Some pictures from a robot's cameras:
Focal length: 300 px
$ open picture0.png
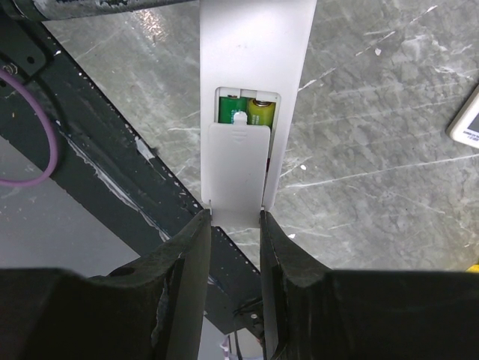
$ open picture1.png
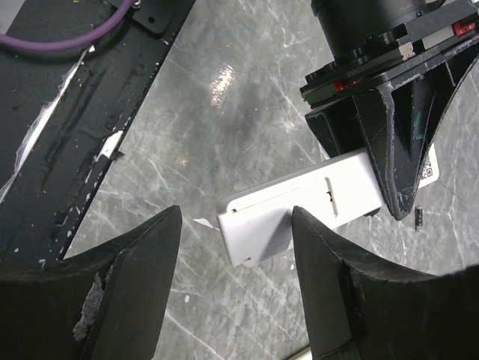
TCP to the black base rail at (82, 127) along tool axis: 5.2 inches
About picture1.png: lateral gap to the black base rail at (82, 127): left by 5.9 inches
